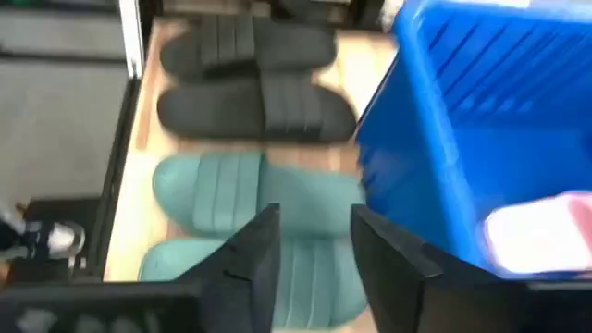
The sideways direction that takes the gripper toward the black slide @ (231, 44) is left.
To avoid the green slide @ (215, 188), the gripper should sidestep right.
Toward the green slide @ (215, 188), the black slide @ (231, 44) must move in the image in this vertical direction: down.
